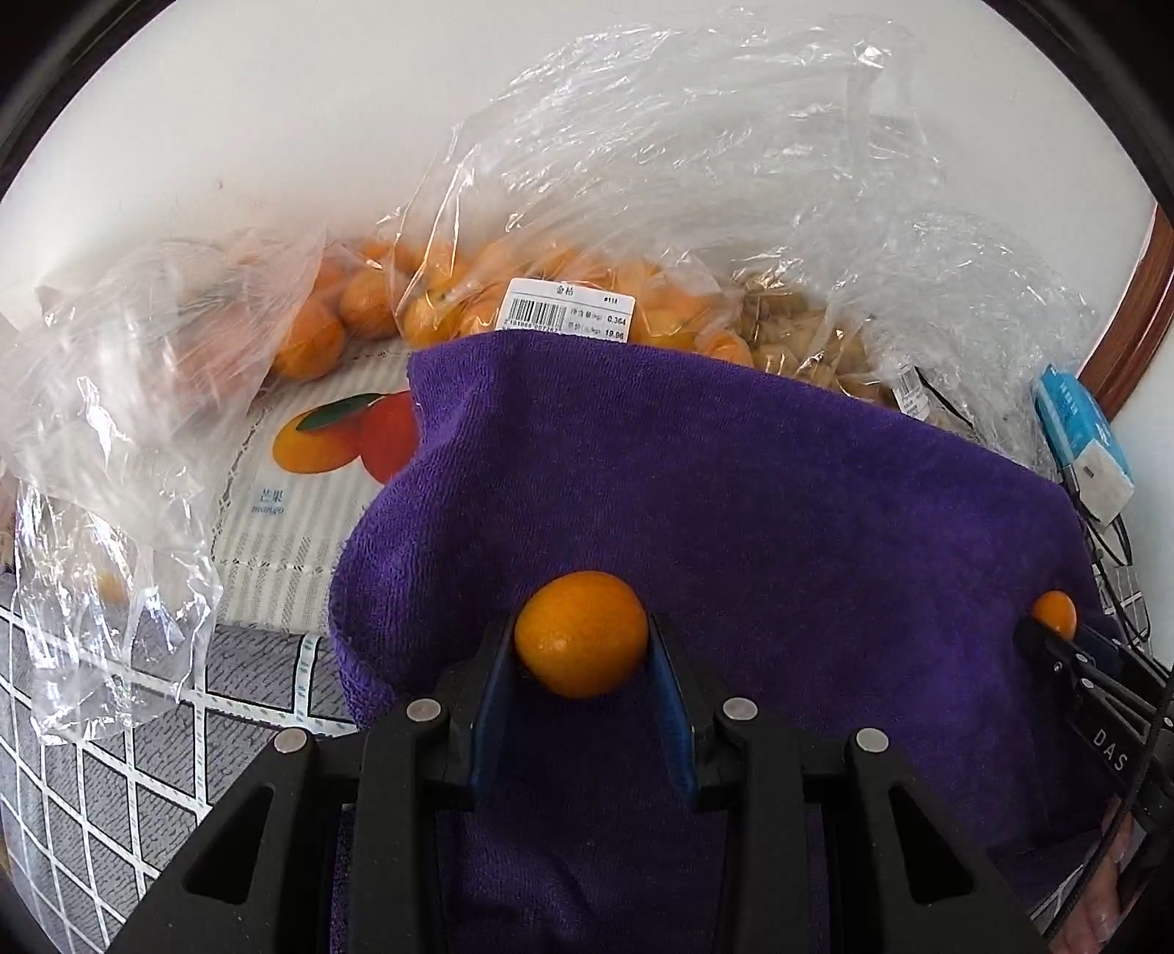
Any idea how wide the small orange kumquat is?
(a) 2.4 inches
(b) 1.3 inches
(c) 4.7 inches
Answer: (b) 1.3 inches
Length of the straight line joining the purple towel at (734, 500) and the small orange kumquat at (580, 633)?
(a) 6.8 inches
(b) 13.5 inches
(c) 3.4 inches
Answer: (c) 3.4 inches
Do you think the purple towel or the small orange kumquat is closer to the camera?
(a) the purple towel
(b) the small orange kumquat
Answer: (b) the small orange kumquat
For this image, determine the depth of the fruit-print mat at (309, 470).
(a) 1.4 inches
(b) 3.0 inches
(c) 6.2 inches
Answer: (c) 6.2 inches
